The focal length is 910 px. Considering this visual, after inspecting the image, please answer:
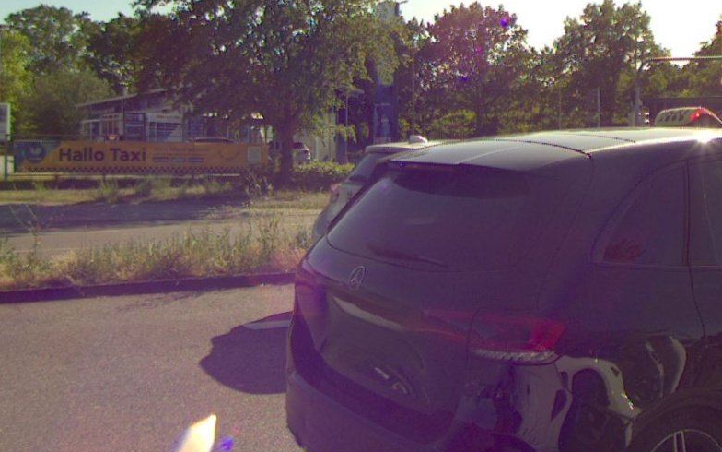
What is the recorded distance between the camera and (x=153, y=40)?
83.9 ft

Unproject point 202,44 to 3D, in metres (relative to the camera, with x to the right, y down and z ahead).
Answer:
(-4.34, -4.75, 24.78)

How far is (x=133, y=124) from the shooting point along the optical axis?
3710cm

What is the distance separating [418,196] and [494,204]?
0.90 ft

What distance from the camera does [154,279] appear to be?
28.4ft

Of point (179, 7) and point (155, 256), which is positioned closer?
point (155, 256)

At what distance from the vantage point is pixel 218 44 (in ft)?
92.8

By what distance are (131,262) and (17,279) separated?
104 centimetres

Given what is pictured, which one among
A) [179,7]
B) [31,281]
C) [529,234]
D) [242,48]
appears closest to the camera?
[529,234]

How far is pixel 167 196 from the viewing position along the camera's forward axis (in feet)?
81.8

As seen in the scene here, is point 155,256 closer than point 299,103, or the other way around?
point 155,256

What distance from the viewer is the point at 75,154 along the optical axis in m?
30.3

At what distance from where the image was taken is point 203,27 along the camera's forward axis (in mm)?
25010

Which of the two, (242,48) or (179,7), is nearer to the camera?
(179,7)

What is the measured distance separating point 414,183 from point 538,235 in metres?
0.51

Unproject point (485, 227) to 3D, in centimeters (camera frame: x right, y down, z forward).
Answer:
(39, 0, 279)

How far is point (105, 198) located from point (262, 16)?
6.72 metres

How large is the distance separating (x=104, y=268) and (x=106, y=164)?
902 inches

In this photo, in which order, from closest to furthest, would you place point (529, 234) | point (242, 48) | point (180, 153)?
point (529, 234), point (242, 48), point (180, 153)

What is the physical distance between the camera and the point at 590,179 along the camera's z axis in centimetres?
278

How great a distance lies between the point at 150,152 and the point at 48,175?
11.5 feet

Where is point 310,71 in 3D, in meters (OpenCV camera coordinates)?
(-1.48, -4.43, 26.99)

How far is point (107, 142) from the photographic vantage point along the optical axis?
30.7m
